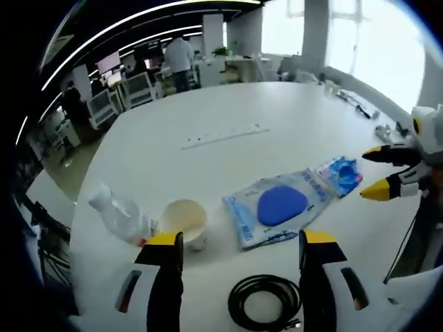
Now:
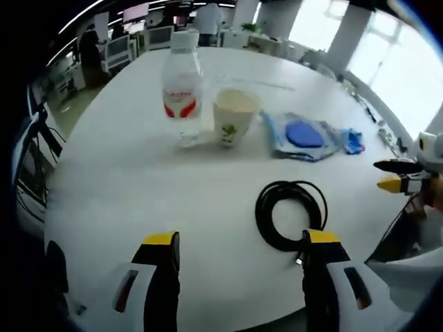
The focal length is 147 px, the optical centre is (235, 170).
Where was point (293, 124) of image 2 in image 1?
[265, 196]
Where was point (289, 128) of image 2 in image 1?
[260, 206]
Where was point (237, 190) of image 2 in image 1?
[209, 291]
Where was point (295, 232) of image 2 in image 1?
[269, 315]
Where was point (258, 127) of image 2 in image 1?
[226, 214]
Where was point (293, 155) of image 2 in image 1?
[265, 243]
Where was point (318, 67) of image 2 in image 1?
[297, 75]
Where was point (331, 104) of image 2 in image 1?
[316, 126]
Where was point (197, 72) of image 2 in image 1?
[129, 217]
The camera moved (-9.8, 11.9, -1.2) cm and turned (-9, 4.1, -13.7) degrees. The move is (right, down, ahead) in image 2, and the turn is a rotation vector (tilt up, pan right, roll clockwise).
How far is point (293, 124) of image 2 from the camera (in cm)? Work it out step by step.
Match in image 1: (265, 196)
Lens distortion: too large to triangulate
Estimated depth ≈ 29.9 cm
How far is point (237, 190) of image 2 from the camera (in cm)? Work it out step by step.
Match in image 1: (209, 291)
Lens distortion: too large to triangulate
Estimated depth ≈ 20.8 cm
